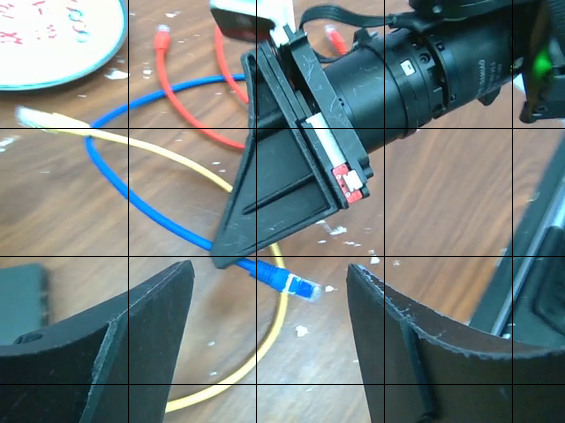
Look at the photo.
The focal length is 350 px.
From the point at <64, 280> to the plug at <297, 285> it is 0.193 m.
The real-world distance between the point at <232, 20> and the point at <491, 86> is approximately 0.160 m.
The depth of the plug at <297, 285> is 0.205 m.
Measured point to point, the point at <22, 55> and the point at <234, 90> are 0.208 m apart.
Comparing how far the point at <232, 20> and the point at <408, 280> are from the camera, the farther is the point at <408, 280>.
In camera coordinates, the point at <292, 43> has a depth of 0.169 m.
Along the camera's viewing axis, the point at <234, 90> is 0.388 m out.
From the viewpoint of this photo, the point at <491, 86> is 0.192 m away.
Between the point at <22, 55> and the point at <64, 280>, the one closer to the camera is the point at <64, 280>.
